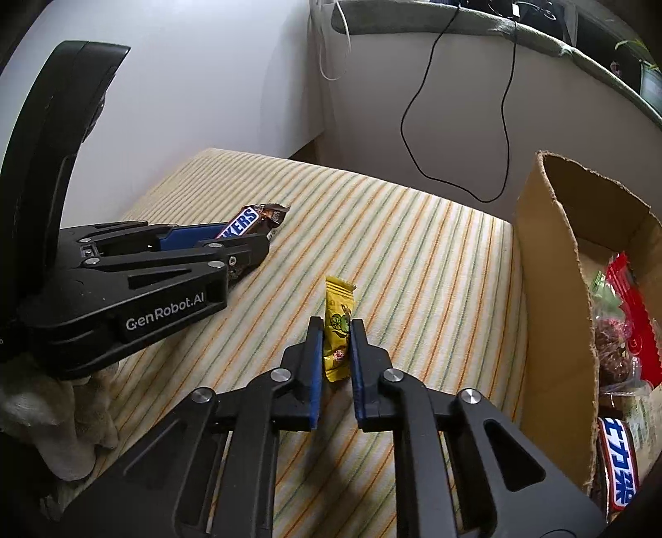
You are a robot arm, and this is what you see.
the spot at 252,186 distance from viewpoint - 21.6cm
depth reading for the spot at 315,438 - 9.8cm
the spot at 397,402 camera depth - 6.8cm
